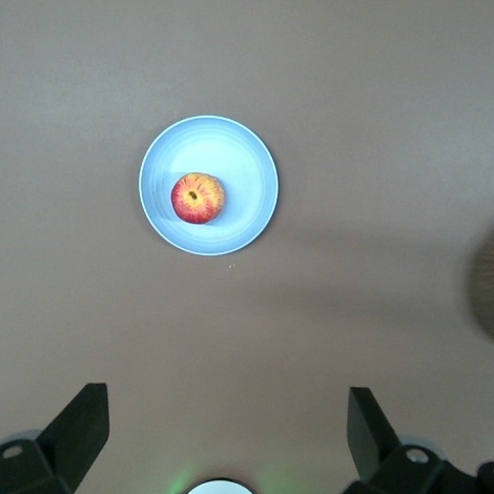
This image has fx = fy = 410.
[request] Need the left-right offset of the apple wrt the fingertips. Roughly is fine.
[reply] left by 6 centimeters
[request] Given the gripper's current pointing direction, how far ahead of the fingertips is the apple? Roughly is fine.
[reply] 40 centimeters
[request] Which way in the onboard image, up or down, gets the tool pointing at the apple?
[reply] up
